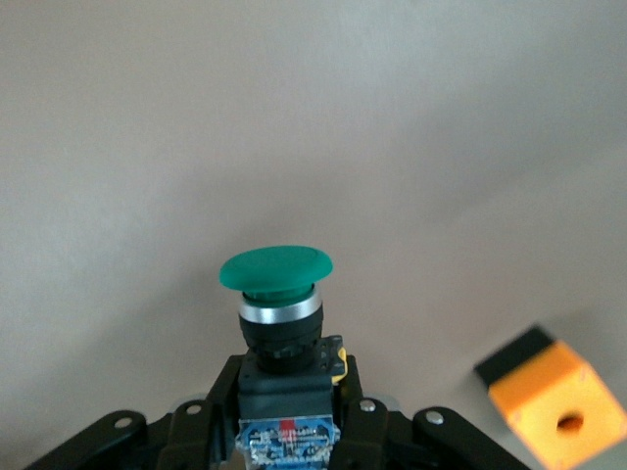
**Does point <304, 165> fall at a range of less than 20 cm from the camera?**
no

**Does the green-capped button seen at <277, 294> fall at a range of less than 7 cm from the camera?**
no

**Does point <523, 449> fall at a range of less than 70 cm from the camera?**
yes

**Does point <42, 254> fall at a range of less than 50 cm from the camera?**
yes

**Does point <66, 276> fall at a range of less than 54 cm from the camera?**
yes

